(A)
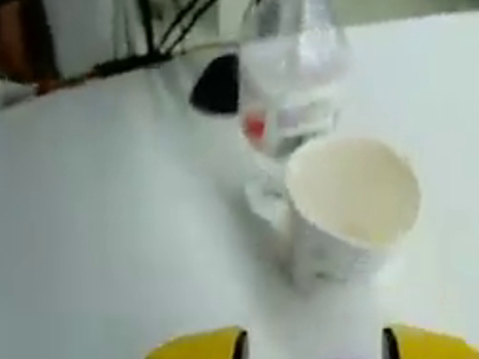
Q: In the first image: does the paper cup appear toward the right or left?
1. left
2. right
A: 2
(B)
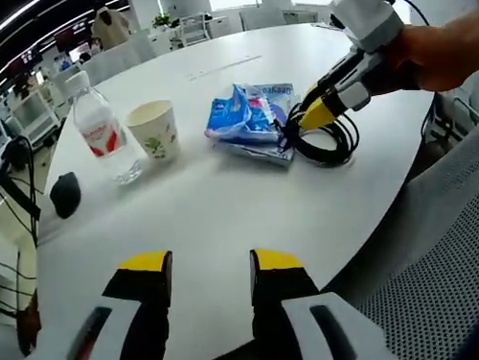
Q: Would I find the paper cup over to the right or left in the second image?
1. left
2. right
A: 1
